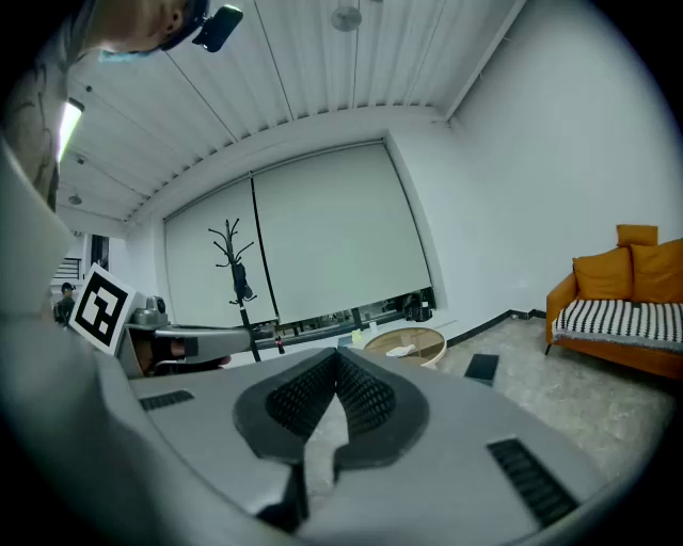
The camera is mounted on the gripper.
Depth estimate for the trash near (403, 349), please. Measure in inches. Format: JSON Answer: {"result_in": 38.1}
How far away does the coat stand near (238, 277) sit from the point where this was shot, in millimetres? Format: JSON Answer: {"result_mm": 1156}
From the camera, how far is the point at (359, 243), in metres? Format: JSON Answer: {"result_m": 1.681}
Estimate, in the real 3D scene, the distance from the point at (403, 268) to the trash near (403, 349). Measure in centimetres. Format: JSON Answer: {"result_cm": 91.7}
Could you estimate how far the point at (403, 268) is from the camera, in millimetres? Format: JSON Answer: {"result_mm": 1656}
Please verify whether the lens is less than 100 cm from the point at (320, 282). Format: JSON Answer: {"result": false}
